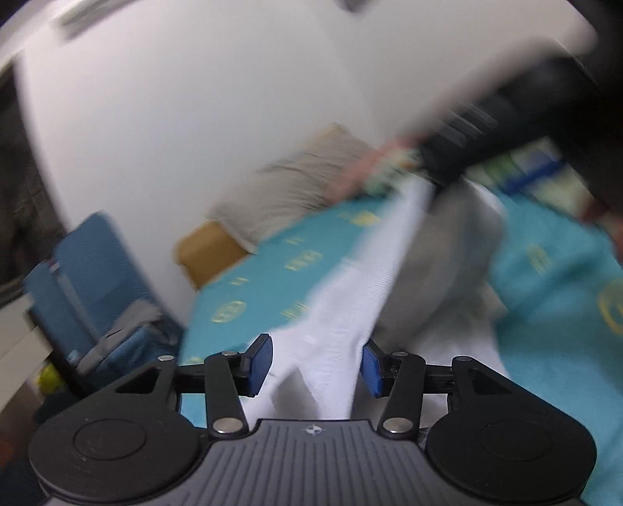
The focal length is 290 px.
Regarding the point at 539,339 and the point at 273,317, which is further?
the point at 273,317

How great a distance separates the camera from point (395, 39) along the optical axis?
0.815 metres

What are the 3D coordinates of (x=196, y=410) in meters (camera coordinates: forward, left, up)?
(0.308, 0.145, -0.171)

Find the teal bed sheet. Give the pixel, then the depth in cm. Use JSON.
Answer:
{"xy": [272, 280], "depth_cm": 62.8}

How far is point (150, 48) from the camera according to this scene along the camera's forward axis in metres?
0.897

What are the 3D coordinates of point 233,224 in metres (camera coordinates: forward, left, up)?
(1.027, 0.299, 0.176)

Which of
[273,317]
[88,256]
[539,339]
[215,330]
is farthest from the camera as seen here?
[88,256]

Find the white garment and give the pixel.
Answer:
[350,311]

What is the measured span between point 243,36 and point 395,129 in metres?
0.870

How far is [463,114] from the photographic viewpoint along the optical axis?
0.351ft

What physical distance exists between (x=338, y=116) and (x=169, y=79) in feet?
2.703

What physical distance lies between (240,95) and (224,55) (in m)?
0.243

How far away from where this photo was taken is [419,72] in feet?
2.789

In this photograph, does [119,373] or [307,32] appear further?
[307,32]

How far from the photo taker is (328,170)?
1.054 meters

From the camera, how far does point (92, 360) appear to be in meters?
0.732

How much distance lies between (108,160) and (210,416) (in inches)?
54.45

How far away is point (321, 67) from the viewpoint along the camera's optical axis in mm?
1162

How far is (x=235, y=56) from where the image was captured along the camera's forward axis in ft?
3.398
